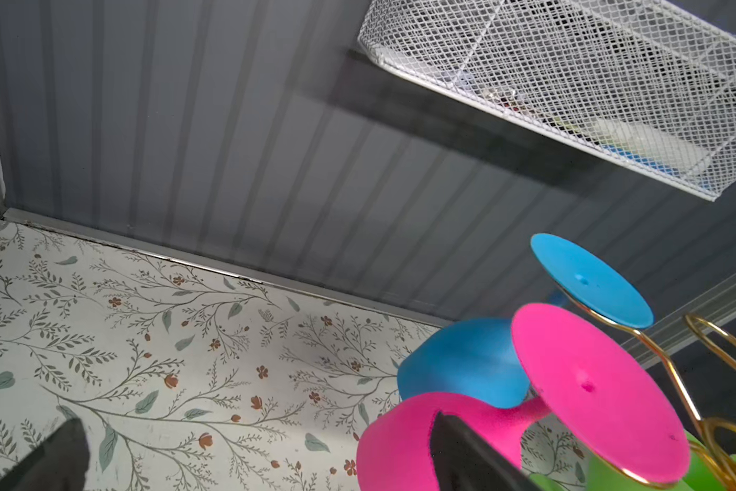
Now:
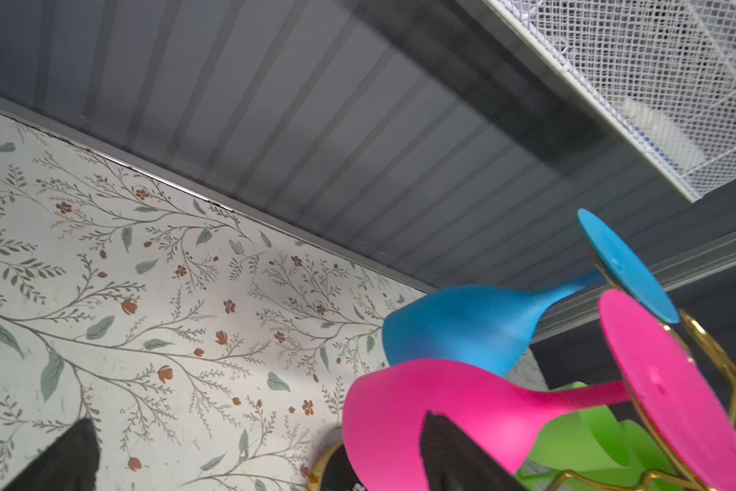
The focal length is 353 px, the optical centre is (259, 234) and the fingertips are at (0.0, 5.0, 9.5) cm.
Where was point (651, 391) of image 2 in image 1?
[566, 387]
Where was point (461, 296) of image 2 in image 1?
[458, 332]
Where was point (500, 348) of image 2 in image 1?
[500, 378]
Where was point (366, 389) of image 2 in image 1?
[375, 431]
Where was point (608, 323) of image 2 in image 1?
[519, 329]
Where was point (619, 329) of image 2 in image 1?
[532, 333]
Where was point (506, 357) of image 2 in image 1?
[508, 385]
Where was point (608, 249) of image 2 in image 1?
[569, 266]
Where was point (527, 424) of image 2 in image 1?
[501, 440]
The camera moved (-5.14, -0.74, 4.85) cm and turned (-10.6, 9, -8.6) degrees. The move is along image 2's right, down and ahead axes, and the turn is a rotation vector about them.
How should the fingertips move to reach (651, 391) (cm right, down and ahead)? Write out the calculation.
Same point in image 1: (566, 387)
Lens distortion: small
Without the rotation = (566, 387) rotated by (10.6, -9, 8.6) degrees = (448, 336)
Parallax in x = 448 - 651 = -203 px
Pixels from centre = 448 - 259 = 189 px
Depth = (focal length · move right - pixels from centre · move ahead) / parallax = (353 · (-5.14) - 189 · 4.85) / (-203) = (-1814.42 - 916.65) / (-203) = -2731.07 / (-203) = 13.5 cm
Right of the camera ≈ 15.1 cm
Down from the camera ≈ 5.6 cm
From the fingertips = (right, down, depth) - fingertips = (15.1, 5.6, 13.5) - (0.0, 5.0, 9.5) = (15.1, 0.6, 4.0) cm
Between the fingers? no
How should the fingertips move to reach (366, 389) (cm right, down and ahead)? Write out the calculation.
Same point in image 1: (375, 431)
Lens distortion: small
Without the rotation = (375, 431) rotated by (10.6, -9, 8.6) degrees = (287, 357)
Parallax in x = 287 - 366 = -79 px
Pixels from centre = 287 - 259 = 28 px
Depth = (focal length · move right - pixels from centre · move ahead) / parallax = (353 · (-5.14) - 28 · 4.85) / (-79) = (-1814.42 - 135.8) / (-79) = -1950.22 / (-79) = 24.7 cm
Right of the camera ≈ 7.5 cm
Down from the camera ≈ 10.1 cm
From the fingertips = (right, down, depth) - fingertips = (7.5, 10.1, 24.7) - (0.0, 5.0, 9.5) = (7.5, 5.1, 15.2) cm
Between the fingers? no
